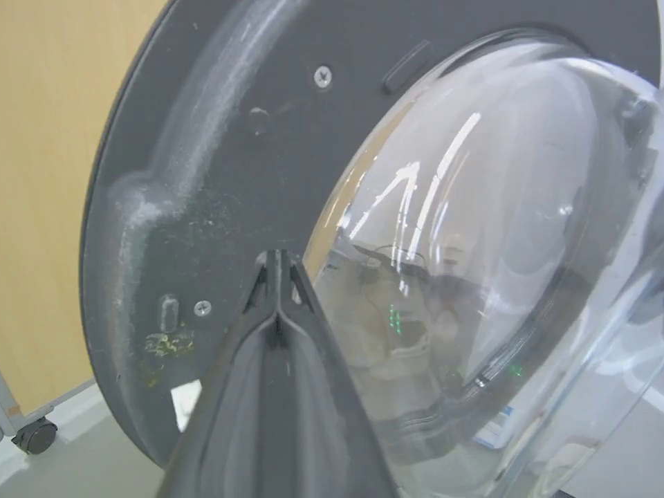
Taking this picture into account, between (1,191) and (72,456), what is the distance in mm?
511

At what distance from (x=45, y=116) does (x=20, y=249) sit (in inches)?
9.01

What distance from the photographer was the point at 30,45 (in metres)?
0.417

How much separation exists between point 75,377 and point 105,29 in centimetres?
65.4

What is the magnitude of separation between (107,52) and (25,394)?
0.647 meters

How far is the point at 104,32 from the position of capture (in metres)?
0.482

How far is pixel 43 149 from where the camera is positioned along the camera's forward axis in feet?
1.594

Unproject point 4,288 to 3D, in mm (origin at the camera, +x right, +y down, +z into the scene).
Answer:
(-555, 70, 491)

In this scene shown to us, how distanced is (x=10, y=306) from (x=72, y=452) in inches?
12.34

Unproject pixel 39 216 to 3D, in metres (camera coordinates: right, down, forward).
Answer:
(-0.502, -0.056, 0.508)

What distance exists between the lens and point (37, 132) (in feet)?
1.546

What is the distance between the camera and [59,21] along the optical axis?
43.2cm

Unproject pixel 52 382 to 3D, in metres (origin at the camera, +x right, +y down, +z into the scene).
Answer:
(-0.546, 0.265, 0.587)

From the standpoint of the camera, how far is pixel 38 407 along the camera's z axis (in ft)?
1.913

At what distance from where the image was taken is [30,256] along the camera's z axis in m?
0.512

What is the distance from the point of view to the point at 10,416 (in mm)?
545

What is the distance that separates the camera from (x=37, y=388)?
0.571m

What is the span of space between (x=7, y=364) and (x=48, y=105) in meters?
0.467
